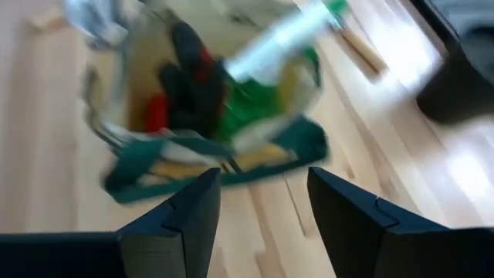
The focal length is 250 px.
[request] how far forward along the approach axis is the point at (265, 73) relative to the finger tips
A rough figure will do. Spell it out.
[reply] ten centimetres
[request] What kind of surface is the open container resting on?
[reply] A light wooden surface
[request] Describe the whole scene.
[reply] An open container with dark green trim sits on a light wood-grained surface, holding a mix of black, red, green and whitish items. A dark object stands at the upper right, and two black gripper fingers reach in from the bottom edge. Most of the scene is out of focus.
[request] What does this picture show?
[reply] A blurry view past two dark gripper fingers shows an open container with green trim, filled with assorted items, on a light wooden surface.
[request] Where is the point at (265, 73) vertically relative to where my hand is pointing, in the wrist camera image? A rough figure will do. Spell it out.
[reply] up by three centimetres
